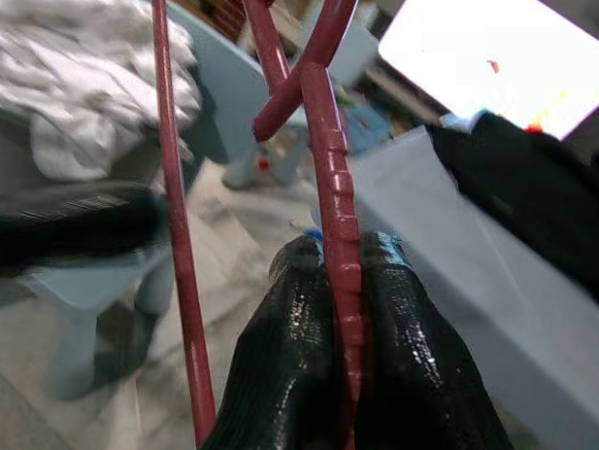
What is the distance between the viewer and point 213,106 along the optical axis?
68.0 centimetres

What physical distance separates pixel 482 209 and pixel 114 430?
32.32 inches

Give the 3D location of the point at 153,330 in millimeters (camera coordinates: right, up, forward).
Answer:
(-353, -258, 957)

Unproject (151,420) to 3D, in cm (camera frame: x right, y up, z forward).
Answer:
(-31.3, -41.5, 83.7)

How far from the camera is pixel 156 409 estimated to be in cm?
85.4

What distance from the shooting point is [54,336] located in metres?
0.858

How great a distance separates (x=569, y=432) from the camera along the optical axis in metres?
0.247

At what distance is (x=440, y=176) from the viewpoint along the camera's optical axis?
0.379 m

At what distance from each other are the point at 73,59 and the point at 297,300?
0.510m

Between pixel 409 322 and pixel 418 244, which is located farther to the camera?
pixel 418 244

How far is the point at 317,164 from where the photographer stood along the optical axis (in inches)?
3.35

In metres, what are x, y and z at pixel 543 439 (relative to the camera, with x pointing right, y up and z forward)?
(0.159, -0.140, 0.256)

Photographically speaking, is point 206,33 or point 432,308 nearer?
point 432,308

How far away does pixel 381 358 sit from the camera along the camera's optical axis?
0.060 meters

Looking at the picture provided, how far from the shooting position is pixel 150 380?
0.885m

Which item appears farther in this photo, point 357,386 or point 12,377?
point 12,377

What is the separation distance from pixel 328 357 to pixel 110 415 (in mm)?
930

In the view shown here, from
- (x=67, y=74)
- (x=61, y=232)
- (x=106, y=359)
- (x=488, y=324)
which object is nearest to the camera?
(x=61, y=232)

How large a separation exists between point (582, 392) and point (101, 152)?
459 mm

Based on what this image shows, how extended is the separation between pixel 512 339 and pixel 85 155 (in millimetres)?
423

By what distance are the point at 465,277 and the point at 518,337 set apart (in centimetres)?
4.8

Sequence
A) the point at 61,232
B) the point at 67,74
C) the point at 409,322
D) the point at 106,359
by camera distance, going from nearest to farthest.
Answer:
1. the point at 409,322
2. the point at 61,232
3. the point at 67,74
4. the point at 106,359

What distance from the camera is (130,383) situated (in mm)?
864
